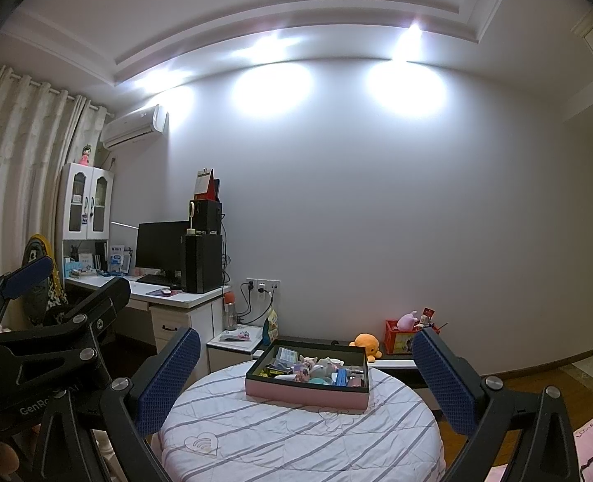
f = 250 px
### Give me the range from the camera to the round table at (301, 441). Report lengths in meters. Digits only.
0.349

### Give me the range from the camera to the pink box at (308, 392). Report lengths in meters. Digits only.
0.474

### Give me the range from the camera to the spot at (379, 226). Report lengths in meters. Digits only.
1.583

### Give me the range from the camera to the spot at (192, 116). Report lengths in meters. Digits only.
1.887

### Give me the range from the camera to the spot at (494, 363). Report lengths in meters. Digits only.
1.361

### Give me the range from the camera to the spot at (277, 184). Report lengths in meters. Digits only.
1.717

